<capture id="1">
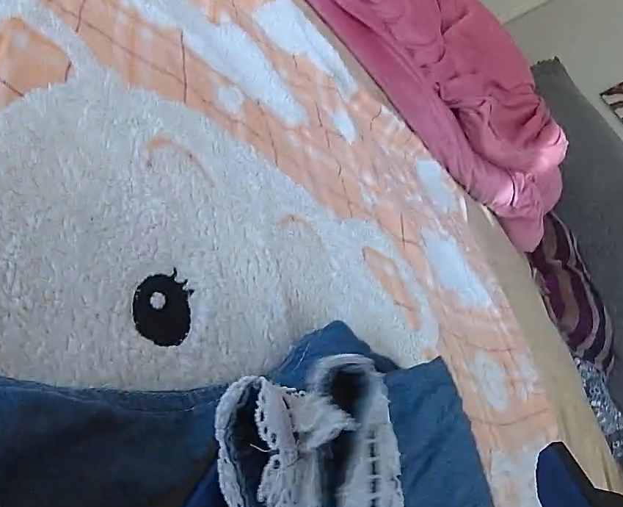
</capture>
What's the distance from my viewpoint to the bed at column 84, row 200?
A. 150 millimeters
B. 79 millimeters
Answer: A
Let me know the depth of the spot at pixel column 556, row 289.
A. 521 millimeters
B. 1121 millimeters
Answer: B
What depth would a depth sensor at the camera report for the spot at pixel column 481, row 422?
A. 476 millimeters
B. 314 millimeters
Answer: B
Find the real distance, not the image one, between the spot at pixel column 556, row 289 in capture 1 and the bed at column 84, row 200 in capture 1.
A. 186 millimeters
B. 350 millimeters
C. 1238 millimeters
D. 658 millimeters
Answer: C
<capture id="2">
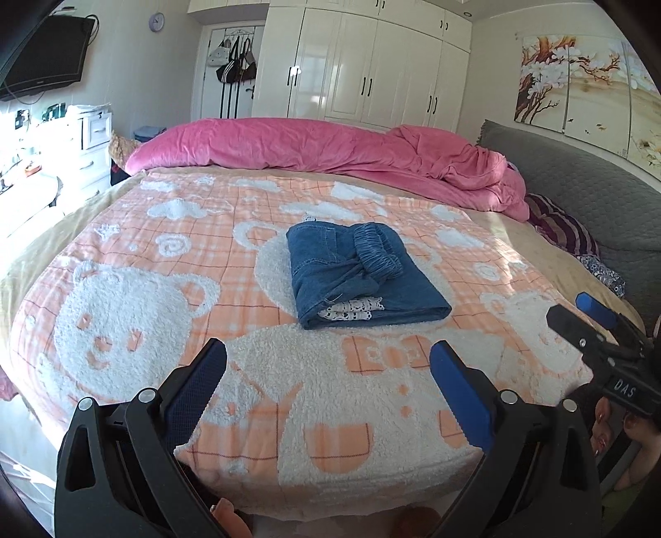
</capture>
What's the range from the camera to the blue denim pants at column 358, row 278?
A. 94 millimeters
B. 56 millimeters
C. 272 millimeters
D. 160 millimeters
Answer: C
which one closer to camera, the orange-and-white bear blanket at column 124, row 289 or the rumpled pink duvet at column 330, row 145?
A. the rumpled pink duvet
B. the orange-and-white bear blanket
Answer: B
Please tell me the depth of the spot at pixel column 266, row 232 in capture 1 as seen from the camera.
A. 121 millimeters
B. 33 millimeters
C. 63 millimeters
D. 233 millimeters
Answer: D
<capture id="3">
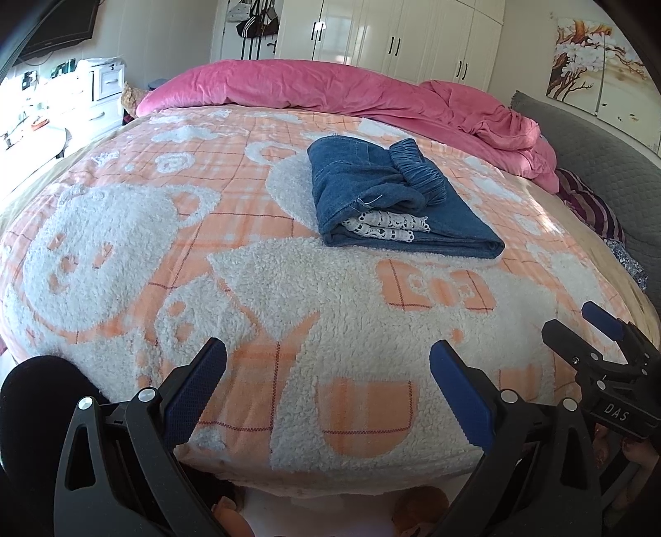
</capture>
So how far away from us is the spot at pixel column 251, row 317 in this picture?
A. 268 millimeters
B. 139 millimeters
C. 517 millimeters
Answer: B
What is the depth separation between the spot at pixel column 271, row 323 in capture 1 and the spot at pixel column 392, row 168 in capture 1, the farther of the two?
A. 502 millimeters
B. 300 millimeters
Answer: B
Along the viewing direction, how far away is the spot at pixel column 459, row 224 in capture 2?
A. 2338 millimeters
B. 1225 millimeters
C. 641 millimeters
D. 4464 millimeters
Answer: C
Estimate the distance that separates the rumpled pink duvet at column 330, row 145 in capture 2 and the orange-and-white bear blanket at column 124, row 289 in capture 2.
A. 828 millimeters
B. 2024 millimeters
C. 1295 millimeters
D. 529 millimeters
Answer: A
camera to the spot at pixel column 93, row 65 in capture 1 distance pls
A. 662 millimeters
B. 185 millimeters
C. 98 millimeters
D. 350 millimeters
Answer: B
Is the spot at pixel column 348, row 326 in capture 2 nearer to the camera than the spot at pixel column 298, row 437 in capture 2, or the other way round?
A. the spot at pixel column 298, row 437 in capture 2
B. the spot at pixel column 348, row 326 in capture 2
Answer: A
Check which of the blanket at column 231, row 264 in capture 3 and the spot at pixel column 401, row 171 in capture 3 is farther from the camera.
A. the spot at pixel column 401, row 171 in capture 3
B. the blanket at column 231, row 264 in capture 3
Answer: A
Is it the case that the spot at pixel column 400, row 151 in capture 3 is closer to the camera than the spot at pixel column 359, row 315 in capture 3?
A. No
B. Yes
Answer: A
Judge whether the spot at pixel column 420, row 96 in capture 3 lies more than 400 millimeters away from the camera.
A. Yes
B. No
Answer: A
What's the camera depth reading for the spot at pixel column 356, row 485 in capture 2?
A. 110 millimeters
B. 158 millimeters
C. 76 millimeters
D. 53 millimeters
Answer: B
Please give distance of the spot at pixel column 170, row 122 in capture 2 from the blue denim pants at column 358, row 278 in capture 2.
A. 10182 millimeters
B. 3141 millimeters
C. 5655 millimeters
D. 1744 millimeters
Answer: B
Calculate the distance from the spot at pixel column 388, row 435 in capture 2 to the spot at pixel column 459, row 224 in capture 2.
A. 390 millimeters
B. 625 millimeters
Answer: B
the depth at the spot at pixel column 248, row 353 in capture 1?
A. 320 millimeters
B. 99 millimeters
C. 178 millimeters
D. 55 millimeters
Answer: C
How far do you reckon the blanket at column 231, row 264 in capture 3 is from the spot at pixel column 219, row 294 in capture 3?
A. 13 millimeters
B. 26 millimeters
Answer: B
